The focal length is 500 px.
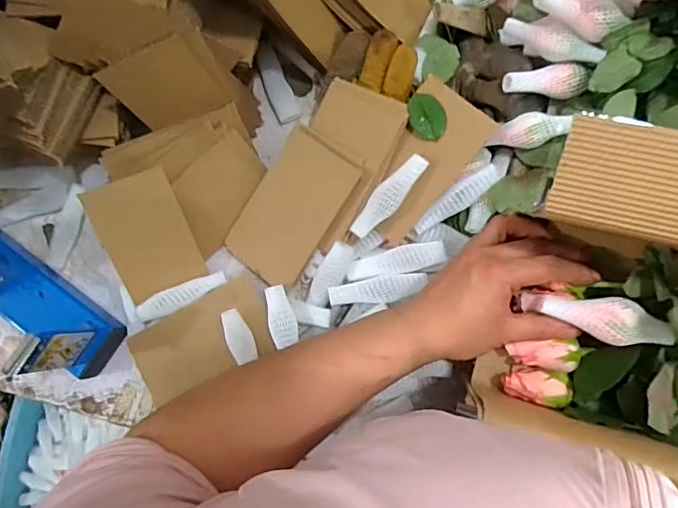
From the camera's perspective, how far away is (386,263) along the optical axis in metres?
0.471

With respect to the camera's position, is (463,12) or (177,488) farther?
(463,12)

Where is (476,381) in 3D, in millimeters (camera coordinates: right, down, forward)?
(109, 101, 396)

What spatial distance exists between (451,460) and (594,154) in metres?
0.181

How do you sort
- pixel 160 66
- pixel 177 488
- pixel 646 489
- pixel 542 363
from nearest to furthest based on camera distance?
pixel 646 489
pixel 177 488
pixel 542 363
pixel 160 66

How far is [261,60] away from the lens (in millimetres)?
537

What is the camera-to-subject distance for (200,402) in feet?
1.070

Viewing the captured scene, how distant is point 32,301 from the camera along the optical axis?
1.723 ft

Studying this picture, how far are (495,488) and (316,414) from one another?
156 millimetres

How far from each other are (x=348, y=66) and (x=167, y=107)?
0.177 m

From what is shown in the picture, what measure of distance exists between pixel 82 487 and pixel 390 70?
410 mm

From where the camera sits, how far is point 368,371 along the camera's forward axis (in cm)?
34.0

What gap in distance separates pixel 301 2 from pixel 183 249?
25.7 centimetres

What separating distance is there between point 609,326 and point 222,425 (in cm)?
26.2

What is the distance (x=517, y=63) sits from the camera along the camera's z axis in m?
0.462

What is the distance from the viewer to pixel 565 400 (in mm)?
357

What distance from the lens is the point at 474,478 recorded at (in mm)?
202

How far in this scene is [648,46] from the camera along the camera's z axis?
0.422 meters

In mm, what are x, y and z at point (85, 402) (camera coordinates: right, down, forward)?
(-273, 161, 542)

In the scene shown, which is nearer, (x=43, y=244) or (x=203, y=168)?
(x=203, y=168)

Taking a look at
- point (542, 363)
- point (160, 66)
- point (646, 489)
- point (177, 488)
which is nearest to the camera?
point (646, 489)

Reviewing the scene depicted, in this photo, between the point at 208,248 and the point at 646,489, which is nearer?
the point at 646,489

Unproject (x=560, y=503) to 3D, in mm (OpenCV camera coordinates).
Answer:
(86, 97, 195)
